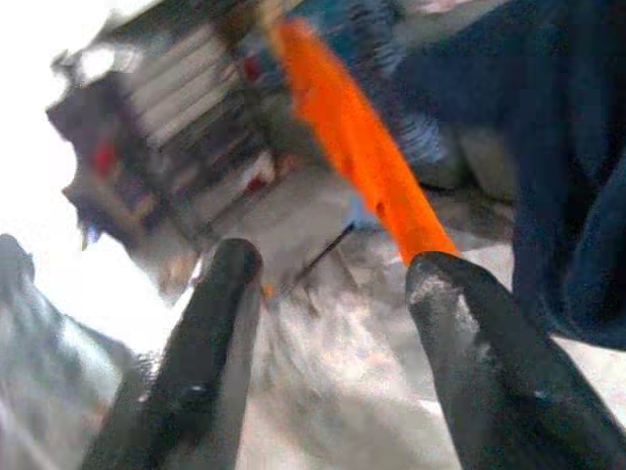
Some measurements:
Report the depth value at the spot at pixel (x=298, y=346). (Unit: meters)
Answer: 1.092
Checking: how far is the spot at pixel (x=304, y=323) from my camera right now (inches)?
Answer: 45.2
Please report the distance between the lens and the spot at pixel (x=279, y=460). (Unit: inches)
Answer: 34.8
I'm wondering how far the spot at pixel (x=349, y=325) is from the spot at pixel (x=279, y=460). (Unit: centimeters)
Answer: 35.8
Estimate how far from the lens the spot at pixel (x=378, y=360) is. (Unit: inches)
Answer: 37.5
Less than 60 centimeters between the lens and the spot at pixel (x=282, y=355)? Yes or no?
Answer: No
